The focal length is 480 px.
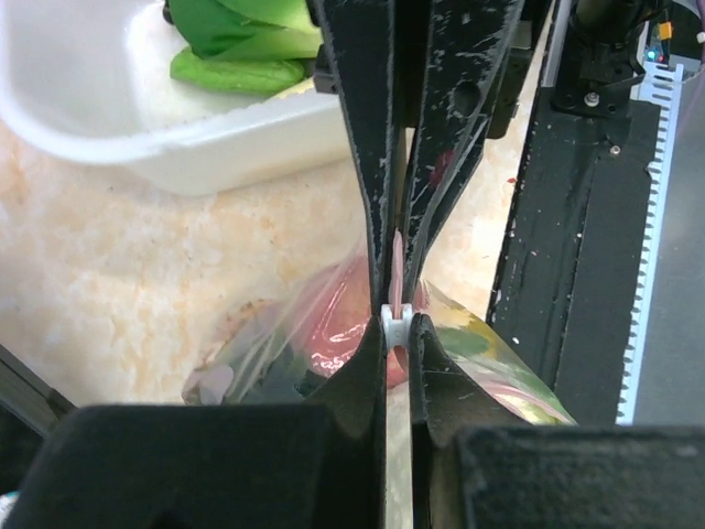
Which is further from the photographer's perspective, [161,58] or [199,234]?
[161,58]

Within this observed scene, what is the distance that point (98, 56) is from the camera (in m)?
0.441

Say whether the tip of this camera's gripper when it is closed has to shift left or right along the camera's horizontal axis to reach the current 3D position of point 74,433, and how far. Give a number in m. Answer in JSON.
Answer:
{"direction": "left", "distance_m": 0.035}

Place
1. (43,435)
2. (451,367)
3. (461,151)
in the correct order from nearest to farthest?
(451,367) → (461,151) → (43,435)

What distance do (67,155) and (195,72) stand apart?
0.176 meters

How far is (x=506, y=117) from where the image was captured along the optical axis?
6.64 inches

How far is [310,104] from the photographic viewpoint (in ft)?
0.957

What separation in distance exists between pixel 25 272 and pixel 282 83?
0.284 m

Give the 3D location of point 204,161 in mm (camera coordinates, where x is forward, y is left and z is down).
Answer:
(349, 104, -73)

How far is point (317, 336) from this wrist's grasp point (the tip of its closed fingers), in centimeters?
8.4

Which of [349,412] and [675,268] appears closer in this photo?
[349,412]

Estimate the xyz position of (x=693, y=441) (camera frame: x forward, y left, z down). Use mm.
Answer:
(30, -24, 12)

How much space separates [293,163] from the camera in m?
0.406

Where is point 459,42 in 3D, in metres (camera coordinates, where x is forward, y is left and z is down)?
(0.114, -0.026, -0.054)

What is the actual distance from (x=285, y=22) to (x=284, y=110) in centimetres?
11.9

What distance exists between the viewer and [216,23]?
38.8cm

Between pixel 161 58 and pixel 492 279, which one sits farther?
pixel 161 58

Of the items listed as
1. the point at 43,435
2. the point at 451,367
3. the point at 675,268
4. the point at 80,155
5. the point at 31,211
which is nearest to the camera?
the point at 451,367

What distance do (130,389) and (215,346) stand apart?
0.078m

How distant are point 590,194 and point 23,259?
1.683ft

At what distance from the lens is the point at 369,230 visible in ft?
0.490

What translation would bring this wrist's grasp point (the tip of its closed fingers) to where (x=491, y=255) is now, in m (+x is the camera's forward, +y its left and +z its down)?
(0.261, -0.107, -0.028)

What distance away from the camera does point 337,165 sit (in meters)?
0.442

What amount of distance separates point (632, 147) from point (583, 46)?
10.8 centimetres

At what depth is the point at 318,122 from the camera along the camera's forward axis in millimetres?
328

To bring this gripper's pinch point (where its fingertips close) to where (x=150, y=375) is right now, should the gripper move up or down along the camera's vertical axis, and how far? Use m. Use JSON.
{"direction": "down", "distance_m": 0.074}

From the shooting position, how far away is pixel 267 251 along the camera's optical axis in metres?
0.432
